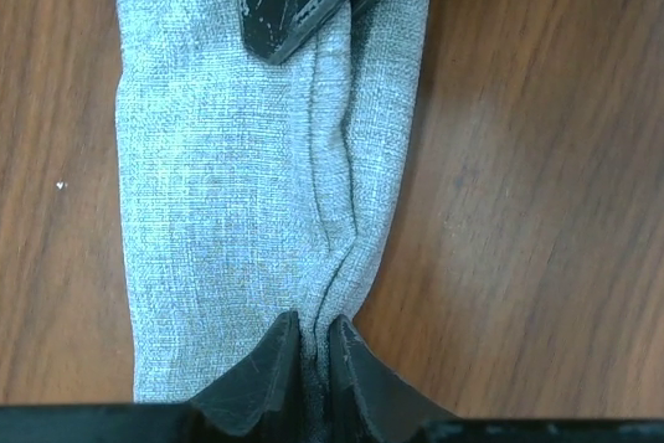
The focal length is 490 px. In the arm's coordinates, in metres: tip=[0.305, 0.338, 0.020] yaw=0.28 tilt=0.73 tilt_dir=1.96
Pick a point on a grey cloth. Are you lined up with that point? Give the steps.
Grey cloth: at (261, 170)
Going straight down, the gripper lands at: (314, 324)
Gap right in the image ≈ -0.014 m
Gap up in the image ≈ 0.046 m
Image right, in the arm's axes = (cos(yaw), sin(yaw)) = (cos(0.28), sin(0.28)) = (0.961, 0.276)
Image up, in the arm's axes = (-sin(yaw), cos(yaw)) = (-0.276, 0.961)
Move = gap right × image right + gap up × image up = -0.014 × (0.961, 0.276) + 0.046 × (-0.276, 0.961) = (-0.026, 0.040) m
Goal = tip + move = (0.305, 0.338) + (-0.026, 0.040) = (0.279, 0.378) m
Length of the move = √((-0.026)² + 0.040²) = 0.048 m
Lined up (within 0.02 m)? 0.048 ≥ 0.02, so no
